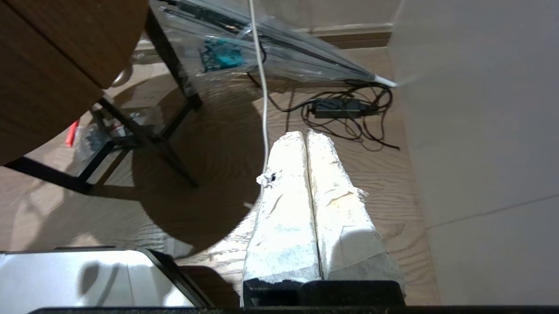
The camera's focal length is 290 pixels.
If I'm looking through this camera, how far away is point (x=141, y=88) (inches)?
Approximately 33.0 inches.
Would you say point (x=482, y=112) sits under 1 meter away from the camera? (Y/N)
Y.
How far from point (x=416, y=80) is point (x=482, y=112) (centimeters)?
Approximately 22.3 centimeters.
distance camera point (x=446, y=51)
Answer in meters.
Approximately 0.484 meters.
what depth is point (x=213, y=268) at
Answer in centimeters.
Approximately 67.6 centimeters.
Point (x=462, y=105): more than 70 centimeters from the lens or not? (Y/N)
N.
